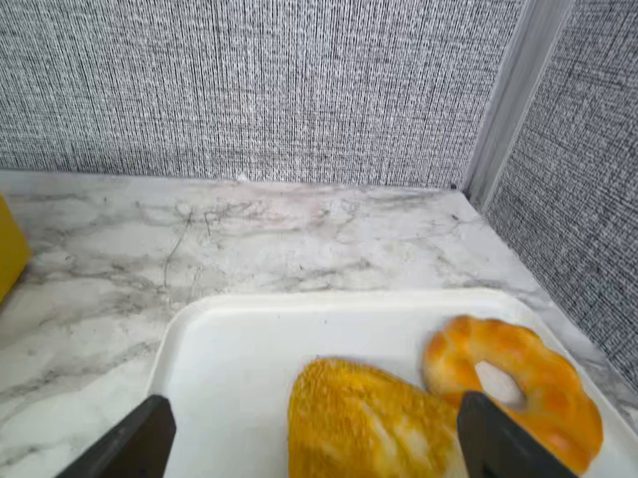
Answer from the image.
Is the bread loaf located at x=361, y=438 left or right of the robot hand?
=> Right, judging by the image.
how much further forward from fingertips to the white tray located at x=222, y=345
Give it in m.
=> Around 0.114 m forward.
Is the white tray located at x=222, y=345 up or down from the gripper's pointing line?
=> The gripper should go down.
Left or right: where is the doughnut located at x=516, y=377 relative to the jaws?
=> I'd say right.
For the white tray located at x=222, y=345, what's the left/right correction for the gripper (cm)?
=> That's 7.3 cm left.
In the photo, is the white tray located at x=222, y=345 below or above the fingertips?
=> The white tray located at x=222, y=345 appears above the fingertips in the photo.
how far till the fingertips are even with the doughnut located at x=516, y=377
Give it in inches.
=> Around 3.5 in to go.
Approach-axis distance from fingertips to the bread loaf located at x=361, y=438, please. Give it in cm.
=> 2.5 cm along the approach axis.
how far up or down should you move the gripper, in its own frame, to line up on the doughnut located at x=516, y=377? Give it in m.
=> It's 0.088 m down in the gripper's frame.
